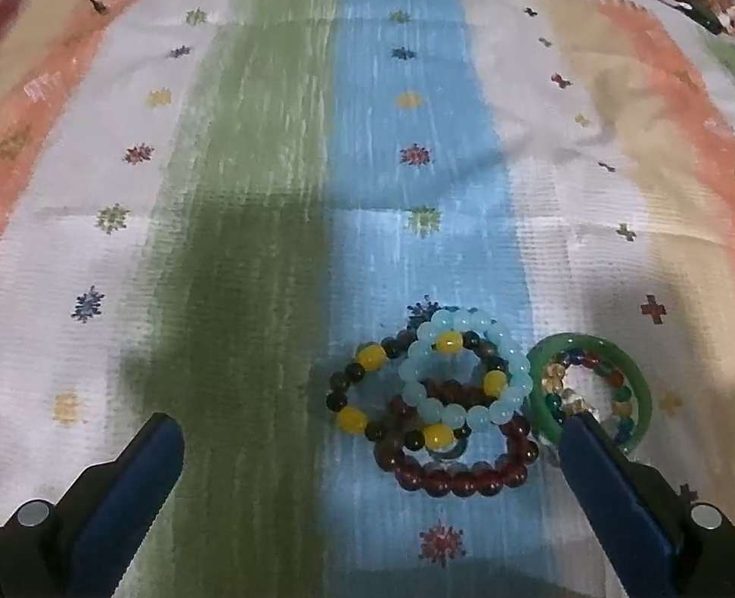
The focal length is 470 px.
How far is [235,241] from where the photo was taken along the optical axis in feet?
0.829

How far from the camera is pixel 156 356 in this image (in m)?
0.217

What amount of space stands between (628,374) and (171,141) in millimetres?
322

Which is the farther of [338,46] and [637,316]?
[338,46]

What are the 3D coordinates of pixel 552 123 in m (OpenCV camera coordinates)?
(0.142, -0.135, 0.319)

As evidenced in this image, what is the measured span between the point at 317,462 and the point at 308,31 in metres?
0.336

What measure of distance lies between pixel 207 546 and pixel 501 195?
0.841 feet

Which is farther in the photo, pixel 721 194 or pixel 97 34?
pixel 97 34

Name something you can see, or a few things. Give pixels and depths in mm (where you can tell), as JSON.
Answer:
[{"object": "striped woven cloth", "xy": [251, 185], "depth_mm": 272}, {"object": "green bangle", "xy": [591, 389]}]

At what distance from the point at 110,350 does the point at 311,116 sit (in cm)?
20.0

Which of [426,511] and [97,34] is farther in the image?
[97,34]

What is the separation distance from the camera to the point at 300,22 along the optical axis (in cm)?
35.4

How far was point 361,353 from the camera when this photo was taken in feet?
0.751

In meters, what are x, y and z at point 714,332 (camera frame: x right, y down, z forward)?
(0.233, 0.024, 0.248)

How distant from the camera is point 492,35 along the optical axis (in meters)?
0.370

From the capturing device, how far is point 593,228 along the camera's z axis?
0.273m

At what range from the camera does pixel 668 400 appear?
0.741 ft

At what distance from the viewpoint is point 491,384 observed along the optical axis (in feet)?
0.723
